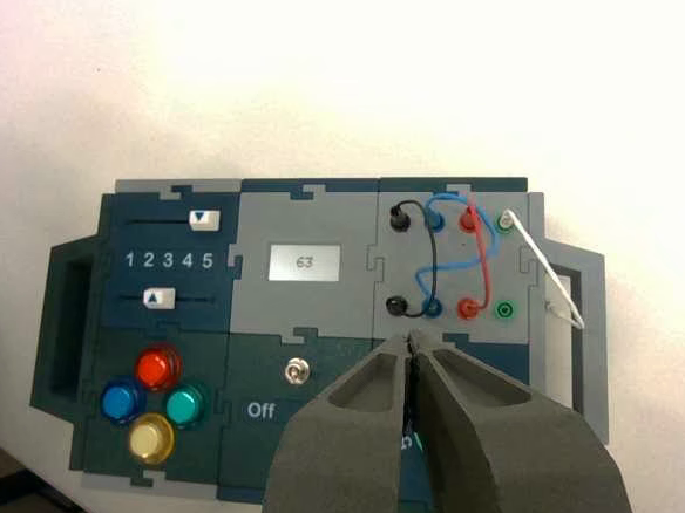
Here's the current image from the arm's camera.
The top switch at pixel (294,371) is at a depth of 33.5 cm.
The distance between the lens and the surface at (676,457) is 35.0 cm.
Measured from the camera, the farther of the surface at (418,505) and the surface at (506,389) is the surface at (418,505).
